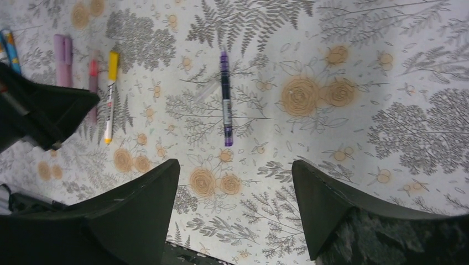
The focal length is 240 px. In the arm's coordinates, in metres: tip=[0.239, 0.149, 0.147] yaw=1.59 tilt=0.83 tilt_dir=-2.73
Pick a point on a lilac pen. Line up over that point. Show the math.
Lilac pen: at (223, 58)
Where the gripper would land: (284, 136)
Gap right in the picture ≈ -0.072 m
Gap up in the picture ≈ 0.093 m
Picture right, in the arm's axes = (cos(yaw), sin(yaw)) = (cos(1.59), sin(1.59)) = (-0.019, 1.000)
Picture up, in the arm's axes = (-sin(yaw), cos(yaw)) = (-1.000, -0.019)
Move = gap right · picture right + gap up · picture up = -0.072 · (-0.019, 1.000) + 0.093 · (-1.000, -0.019) = (-0.092, -0.074) m
New position = tip + move = (0.239, 0.149) + (-0.092, -0.074) = (0.147, 0.075) m
Length of the move = √((-0.092)² + (-0.074)²) = 0.118 m
Lined up already (within 0.02 m)? 0.118 ≥ 0.02, so no
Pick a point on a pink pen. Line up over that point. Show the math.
Pink pen: at (62, 41)
Where the gripper would land: (284, 136)
Gap right in the picture ≈ -0.347 m
Gap up in the picture ≈ 0.140 m
Picture right, in the arm's axes = (cos(yaw), sin(yaw)) = (cos(1.59), sin(1.59)) = (-0.019, 1.000)
Picture up, in the arm's axes = (-sin(yaw), cos(yaw)) = (-1.000, -0.019)
Move = gap right · picture right + gap up · picture up = -0.347 · (-0.019, 1.000) + 0.140 · (-1.000, -0.019) = (-0.133, -0.350) m
New position = tip + move = (0.239, 0.149) + (-0.133, -0.350) = (0.106, -0.201) m
Length of the move = √((-0.133)² + (-0.350)²) = 0.374 m
Lined up already (within 0.02 m)? 0.374 ≥ 0.02, so no
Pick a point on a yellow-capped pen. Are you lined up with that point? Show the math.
Yellow-capped pen: at (113, 54)
Where the gripper would land: (284, 136)
Gap right in the picture ≈ -0.251 m
Gap up in the picture ≈ 0.113 m
Picture right, in the arm's axes = (cos(yaw), sin(yaw)) = (cos(1.59), sin(1.59)) = (-0.019, 1.000)
Picture up, in the arm's axes = (-sin(yaw), cos(yaw)) = (-1.000, -0.019)
Move = gap right · picture right + gap up · picture up = -0.251 · (-0.019, 1.000) + 0.113 · (-1.000, -0.019) = (-0.108, -0.253) m
New position = tip + move = (0.239, 0.149) + (-0.108, -0.253) = (0.131, -0.104) m
Length of the move = √((-0.108)² + (-0.253)²) = 0.275 m
Lined up (within 0.02 m)? 0.275 ≥ 0.02, so no
